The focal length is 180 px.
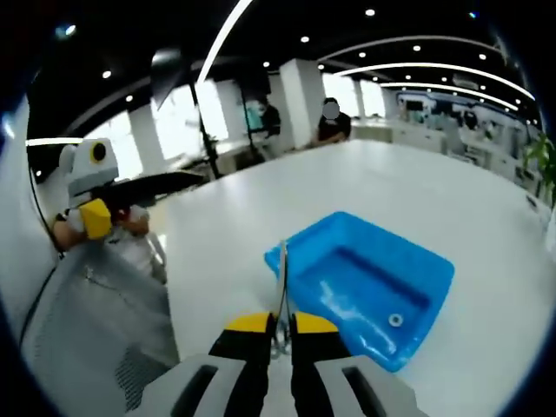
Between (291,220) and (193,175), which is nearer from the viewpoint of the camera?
(193,175)

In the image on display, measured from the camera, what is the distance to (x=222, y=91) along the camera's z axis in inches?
125.63

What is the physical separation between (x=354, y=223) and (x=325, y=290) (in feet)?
0.30

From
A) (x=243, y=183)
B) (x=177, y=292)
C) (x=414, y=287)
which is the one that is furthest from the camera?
(x=243, y=183)

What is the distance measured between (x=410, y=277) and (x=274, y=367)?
171 millimetres

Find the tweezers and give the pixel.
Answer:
[281, 287]

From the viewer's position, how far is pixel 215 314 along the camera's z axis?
0.19 m

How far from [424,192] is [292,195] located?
33.7 centimetres

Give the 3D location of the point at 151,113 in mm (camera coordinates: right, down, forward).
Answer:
(-2707, -2292, 2646)

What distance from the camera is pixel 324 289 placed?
0.650 ft

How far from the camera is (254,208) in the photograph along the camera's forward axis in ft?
1.39

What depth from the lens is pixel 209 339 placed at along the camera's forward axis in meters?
0.16

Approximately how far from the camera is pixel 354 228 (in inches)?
8.76

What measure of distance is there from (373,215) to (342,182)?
7.07 inches

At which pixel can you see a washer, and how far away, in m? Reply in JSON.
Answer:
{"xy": [396, 319], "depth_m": 0.138}

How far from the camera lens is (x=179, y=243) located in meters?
0.35

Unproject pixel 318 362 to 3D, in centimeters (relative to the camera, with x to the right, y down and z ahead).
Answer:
(1.4, 5.1, 5.2)

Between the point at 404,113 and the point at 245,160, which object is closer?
the point at 245,160

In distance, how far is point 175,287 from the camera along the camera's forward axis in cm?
24.3
